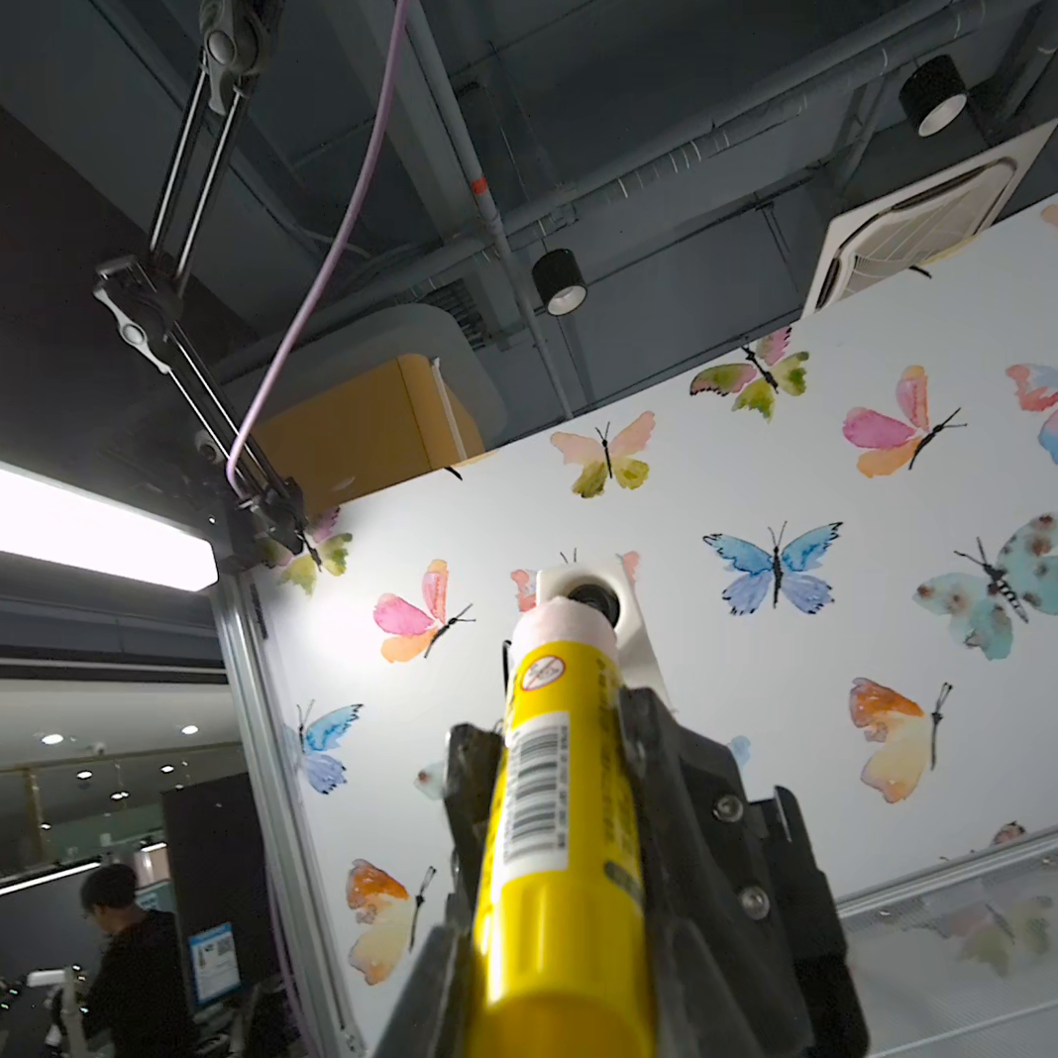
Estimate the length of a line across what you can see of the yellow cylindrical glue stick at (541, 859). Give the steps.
Physical span ~ 2.2 cm
Edges: (483, 859), (638, 859)
Apparent span = 638 - 483 = 155 px
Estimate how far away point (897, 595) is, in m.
0.666
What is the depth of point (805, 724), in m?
0.668
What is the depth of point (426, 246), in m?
2.286
